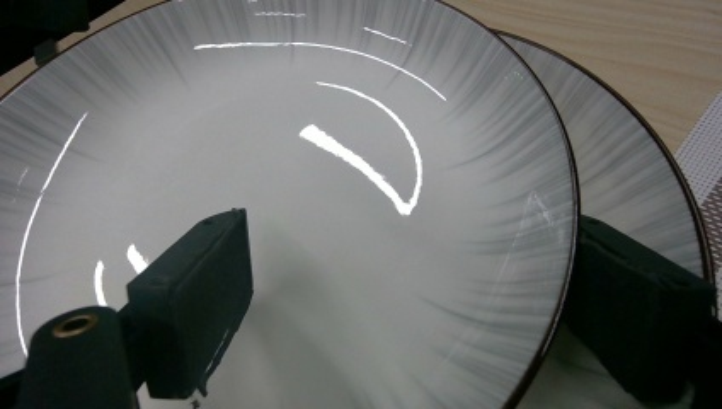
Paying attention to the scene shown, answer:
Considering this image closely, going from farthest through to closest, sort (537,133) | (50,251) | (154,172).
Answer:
(154,172) → (50,251) → (537,133)

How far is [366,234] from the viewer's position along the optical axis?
12.3cm

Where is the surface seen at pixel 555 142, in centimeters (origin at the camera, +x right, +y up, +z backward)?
(4.9, 1.5, -9.2)

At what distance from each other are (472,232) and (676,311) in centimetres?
5.0

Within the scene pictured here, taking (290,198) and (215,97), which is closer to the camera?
(290,198)

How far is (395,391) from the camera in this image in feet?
0.32

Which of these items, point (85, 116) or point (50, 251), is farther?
point (85, 116)

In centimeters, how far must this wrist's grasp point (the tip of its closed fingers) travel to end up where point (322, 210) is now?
3.4

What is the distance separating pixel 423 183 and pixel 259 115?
90 millimetres

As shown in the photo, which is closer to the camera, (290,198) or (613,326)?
(613,326)

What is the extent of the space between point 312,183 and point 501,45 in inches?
3.24

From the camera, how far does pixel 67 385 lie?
47mm

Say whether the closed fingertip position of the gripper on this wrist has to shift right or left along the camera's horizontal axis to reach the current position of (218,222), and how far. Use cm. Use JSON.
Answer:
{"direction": "left", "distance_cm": 4.2}

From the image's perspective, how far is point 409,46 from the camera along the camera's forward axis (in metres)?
0.16

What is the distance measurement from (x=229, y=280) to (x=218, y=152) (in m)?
0.10

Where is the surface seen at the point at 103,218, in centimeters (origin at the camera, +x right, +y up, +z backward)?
(-10.8, -0.6, -15.4)

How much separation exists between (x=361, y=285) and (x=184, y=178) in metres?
0.10

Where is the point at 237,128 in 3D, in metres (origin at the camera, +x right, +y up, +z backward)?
(-0.058, 0.036, -0.175)

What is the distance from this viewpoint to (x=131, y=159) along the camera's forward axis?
0.17 metres

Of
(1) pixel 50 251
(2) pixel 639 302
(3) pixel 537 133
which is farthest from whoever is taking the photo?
(1) pixel 50 251

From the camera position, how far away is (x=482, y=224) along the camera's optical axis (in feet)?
0.34

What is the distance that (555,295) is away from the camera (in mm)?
77

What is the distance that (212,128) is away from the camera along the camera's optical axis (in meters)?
0.18

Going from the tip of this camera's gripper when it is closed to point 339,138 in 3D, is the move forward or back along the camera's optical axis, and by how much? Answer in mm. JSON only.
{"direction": "forward", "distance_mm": 47}

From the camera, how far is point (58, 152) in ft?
0.54

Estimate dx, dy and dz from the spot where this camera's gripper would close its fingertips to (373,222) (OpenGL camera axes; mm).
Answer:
(-4, 0, -13)
